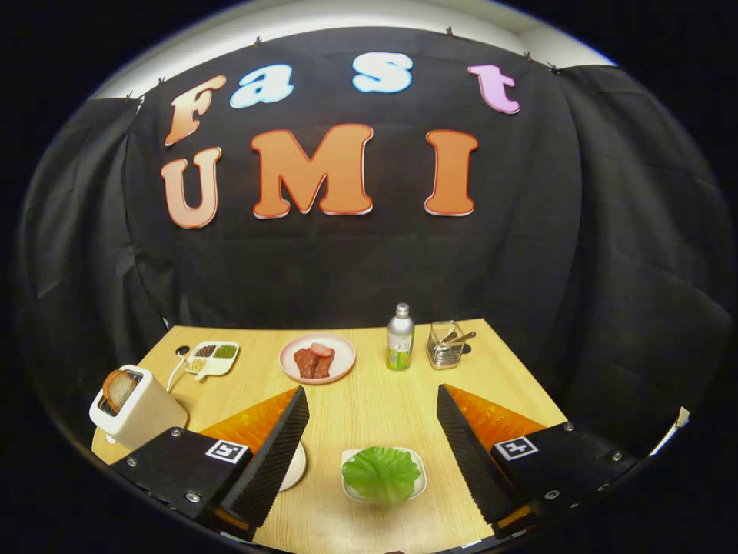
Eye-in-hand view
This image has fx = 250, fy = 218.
range to the white plate located at (x=295, y=467): 29.9 centimeters
the wooden table located at (x=374, y=385) camera depth: 54.4 centimeters
the white plate located at (x=295, y=467) → the wooden table located at (x=374, y=385) length: 29.6 centimeters
nearer to lens (the spot at (x=233, y=446) / the spot at (x=413, y=115)): The spot at (x=233, y=446)
proximity winner the spot at (x=320, y=323) vs the spot at (x=523, y=225): The spot at (x=523, y=225)
the spot at (x=420, y=166) observed depth: 68.1 centimeters
the spot at (x=249, y=190) distance to camera: 71.3 centimeters
estimated depth of the spot at (x=205, y=165): 66.8 centimeters
